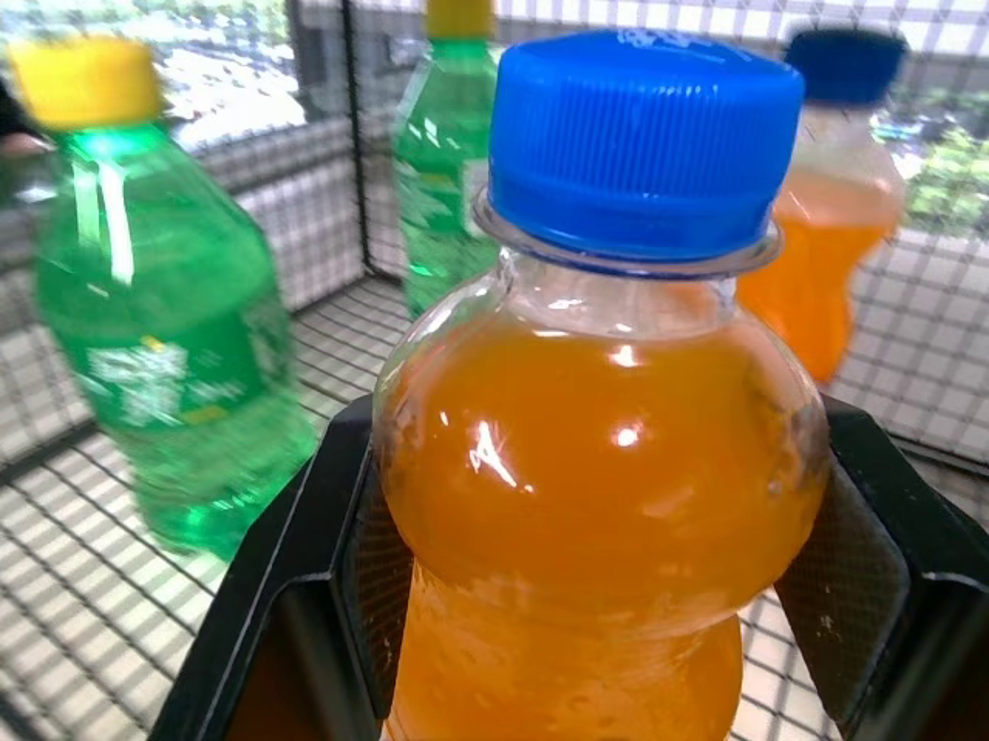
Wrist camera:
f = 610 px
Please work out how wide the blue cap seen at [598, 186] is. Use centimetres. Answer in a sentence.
Measured across, the blue cap seen at [598, 186] comes to 3 centimetres.
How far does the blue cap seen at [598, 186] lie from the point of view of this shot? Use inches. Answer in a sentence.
Measured from the camera, the blue cap seen at [598, 186] is 2 inches away.
